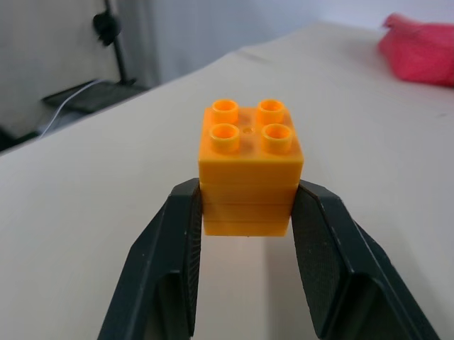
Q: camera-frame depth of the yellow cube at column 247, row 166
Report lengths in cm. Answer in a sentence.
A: Measured from the camera, the yellow cube at column 247, row 166 is 8.4 cm away.
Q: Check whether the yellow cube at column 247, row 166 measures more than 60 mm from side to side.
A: No
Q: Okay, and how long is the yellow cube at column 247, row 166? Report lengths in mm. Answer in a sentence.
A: Along its longest axis, the yellow cube at column 247, row 166 measures 47 mm.
